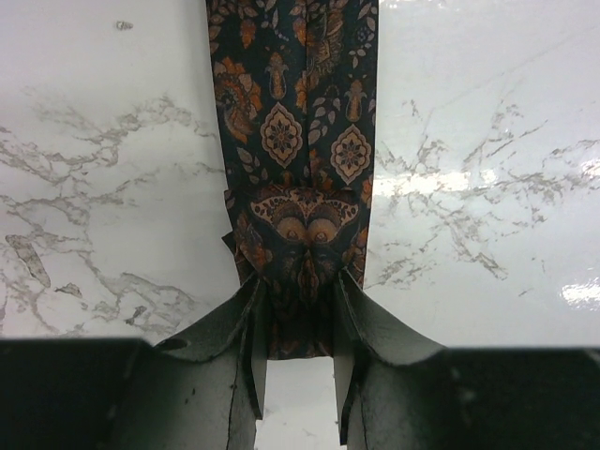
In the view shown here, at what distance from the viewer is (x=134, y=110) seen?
0.138 m

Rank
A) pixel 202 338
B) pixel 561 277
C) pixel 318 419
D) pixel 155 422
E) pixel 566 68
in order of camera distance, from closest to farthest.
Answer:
pixel 155 422 → pixel 202 338 → pixel 566 68 → pixel 561 277 → pixel 318 419

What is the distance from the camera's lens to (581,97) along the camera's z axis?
14.0 centimetres

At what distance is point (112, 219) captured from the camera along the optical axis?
153 millimetres

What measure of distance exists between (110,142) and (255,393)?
4.38 inches

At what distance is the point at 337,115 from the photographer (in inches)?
5.22

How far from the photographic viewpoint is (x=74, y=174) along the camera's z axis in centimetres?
14.6

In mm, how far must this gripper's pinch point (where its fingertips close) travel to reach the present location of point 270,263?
27

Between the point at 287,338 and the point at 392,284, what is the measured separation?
5.8 centimetres

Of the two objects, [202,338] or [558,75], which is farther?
[558,75]

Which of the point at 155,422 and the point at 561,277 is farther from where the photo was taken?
the point at 561,277

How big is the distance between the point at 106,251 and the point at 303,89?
0.107 metres

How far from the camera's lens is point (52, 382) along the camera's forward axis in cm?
3.2

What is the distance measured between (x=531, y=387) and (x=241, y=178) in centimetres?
11.9

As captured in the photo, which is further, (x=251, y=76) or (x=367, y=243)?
(x=367, y=243)

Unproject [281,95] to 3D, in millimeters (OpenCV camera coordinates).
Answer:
(-8, -46, 129)

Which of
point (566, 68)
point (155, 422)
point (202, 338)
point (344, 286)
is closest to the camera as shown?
point (155, 422)

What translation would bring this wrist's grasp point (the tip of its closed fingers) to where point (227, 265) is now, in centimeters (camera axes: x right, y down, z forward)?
(-3.2, -0.2, 1.1)

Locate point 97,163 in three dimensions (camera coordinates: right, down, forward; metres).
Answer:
(-0.082, -0.025, 0.145)

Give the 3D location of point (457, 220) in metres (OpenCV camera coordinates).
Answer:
(0.065, -0.002, 0.156)

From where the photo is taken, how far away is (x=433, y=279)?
0.541 ft

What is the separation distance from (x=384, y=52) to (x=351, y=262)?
78 millimetres

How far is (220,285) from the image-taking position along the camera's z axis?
164mm

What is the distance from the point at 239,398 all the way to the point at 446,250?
0.395 feet

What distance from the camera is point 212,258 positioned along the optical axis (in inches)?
6.27

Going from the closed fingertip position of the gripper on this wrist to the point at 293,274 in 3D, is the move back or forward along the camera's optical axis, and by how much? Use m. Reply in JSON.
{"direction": "back", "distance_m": 0.024}

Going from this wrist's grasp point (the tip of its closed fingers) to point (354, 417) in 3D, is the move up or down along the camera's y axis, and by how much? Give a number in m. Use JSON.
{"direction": "down", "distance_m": 0.020}
